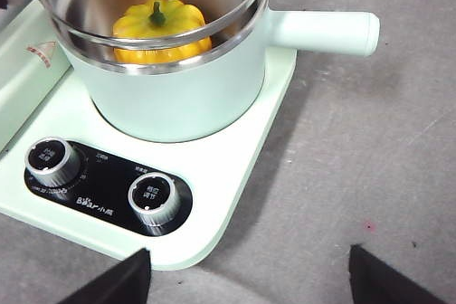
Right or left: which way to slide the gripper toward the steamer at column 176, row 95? left
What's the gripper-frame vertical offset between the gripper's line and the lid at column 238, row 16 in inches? up 2.5
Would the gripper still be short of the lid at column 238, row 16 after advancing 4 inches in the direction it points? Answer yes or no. Yes
